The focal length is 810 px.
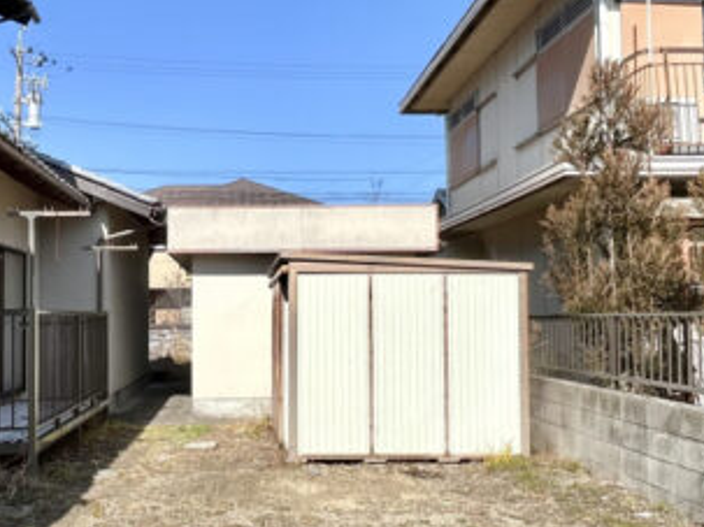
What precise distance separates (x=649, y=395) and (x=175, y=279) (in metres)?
24.5

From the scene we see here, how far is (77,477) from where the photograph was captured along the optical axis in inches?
251

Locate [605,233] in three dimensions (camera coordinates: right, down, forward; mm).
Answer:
(2230, -261, 7761)

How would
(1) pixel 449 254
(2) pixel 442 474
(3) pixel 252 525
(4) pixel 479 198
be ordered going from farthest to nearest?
(1) pixel 449 254, (4) pixel 479 198, (2) pixel 442 474, (3) pixel 252 525

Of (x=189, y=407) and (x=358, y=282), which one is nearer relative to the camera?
(x=358, y=282)

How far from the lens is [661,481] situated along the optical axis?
19.3 feet

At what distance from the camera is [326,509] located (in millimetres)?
5652

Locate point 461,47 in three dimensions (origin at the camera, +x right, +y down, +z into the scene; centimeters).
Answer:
(155, -324, 1265)

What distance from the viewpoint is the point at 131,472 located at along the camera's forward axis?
670 centimetres

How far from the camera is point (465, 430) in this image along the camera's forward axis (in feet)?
24.9

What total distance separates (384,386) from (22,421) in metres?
3.33

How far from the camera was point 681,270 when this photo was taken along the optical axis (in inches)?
282

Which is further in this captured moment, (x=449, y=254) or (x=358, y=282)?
(x=449, y=254)

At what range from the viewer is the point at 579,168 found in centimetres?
817

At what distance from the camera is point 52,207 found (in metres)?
10.2

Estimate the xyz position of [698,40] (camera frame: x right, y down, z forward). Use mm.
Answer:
(3633, -2384, 9390)

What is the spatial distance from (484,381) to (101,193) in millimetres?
5484

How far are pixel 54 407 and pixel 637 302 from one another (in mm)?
5221

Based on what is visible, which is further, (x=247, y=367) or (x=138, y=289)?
(x=138, y=289)

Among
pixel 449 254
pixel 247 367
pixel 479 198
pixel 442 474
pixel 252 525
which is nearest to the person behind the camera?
pixel 252 525

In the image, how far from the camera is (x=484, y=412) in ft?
25.1

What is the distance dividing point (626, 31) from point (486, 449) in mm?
4792

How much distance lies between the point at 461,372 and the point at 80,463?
11.7ft
